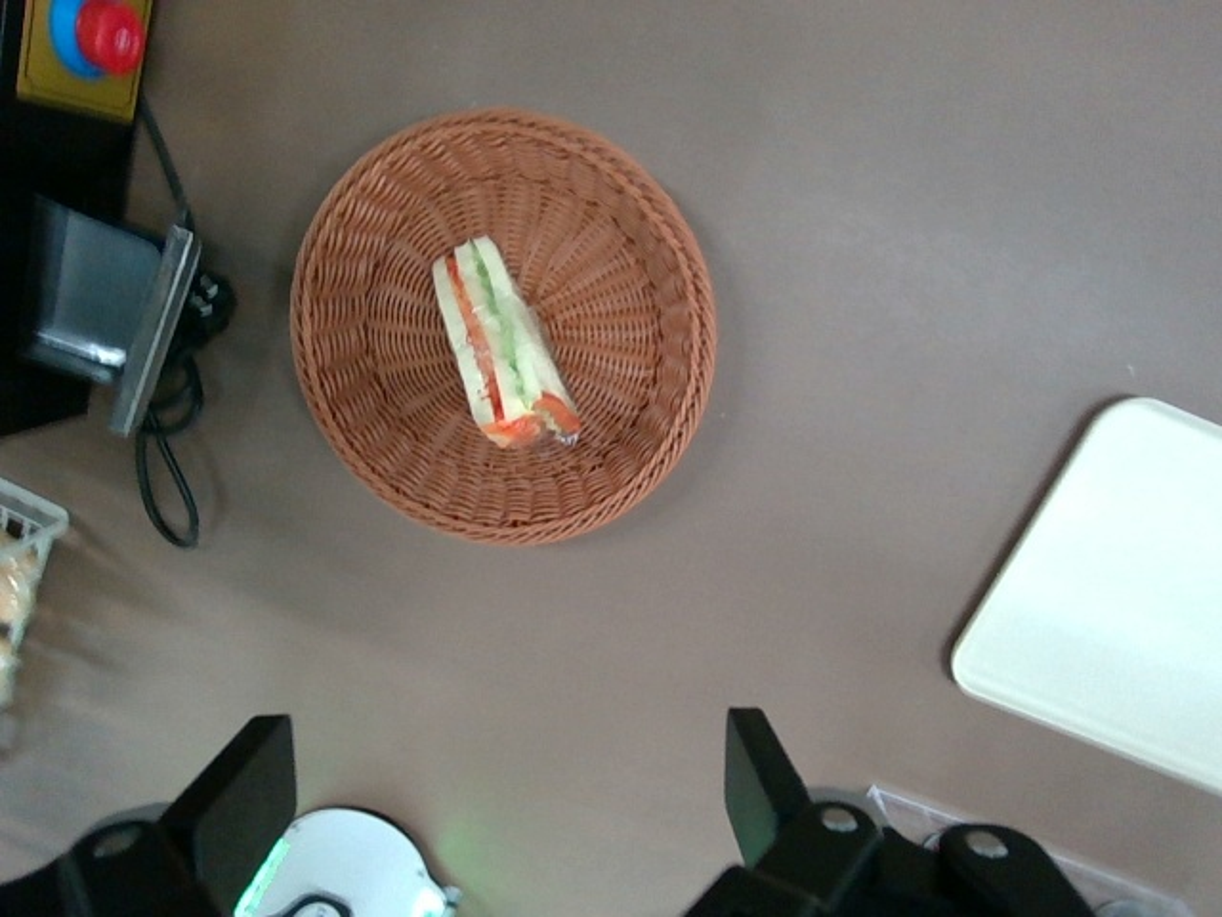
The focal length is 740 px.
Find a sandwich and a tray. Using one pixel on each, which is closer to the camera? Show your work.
Sandwich: pixel (501, 350), depth ~ 45.7 cm
Tray: pixel (1127, 593), depth ~ 57.2 cm
Comparison: 45.7 < 57.2
Closer: sandwich
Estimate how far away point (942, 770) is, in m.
0.64
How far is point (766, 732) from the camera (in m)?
0.14
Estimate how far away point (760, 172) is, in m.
0.51
